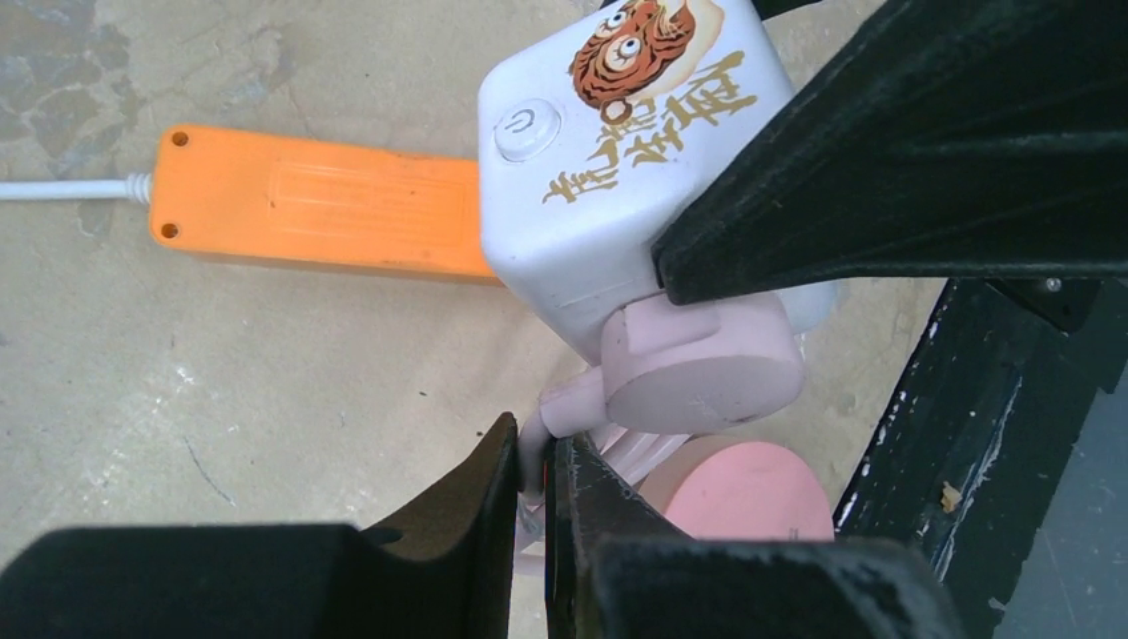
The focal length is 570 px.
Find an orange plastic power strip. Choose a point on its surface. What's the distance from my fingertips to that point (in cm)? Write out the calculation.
Where the fingertips would meet: pixel (542, 418), depth ≈ 14.8 cm
Orange plastic power strip: pixel (264, 199), depth ≈ 22.4 cm
Forward = object depth - fingertip depth = 22.4 - 14.8 = 7.6 cm
Right of the fingertips ≈ -11.4 cm
Down from the fingertips ≈ -7.4 cm
Distance = sqrt(forward^2 + right^2 + down^2) = sqrt(7.6^2 + (-11.4)^2 + (-7.4)^2) = 15.6 cm
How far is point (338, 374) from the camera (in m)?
0.254
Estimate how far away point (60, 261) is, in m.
0.234
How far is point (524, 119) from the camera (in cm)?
10.3
